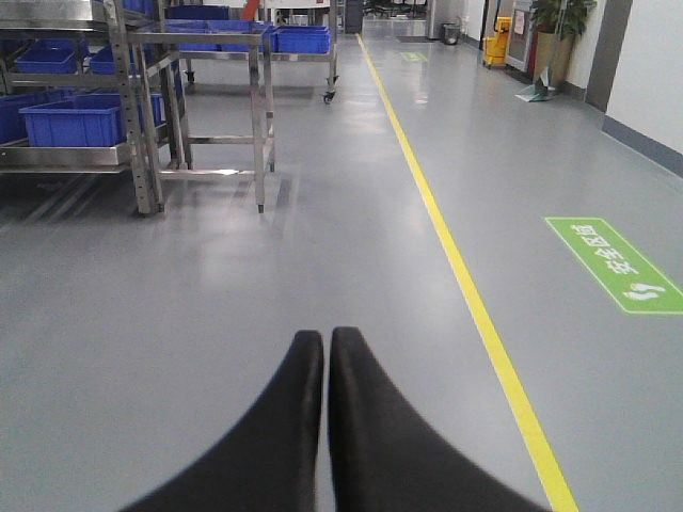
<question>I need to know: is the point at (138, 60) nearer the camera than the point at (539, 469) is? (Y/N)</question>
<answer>N</answer>
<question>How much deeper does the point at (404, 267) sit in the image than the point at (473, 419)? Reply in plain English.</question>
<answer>Relative to the camera, the point at (404, 267) is deeper than the point at (473, 419) by 2.2 feet.</answer>
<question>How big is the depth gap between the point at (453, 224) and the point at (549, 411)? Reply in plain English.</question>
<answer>The range offset of the point at (453, 224) beyond the point at (549, 411) is 3.3 feet.</answer>
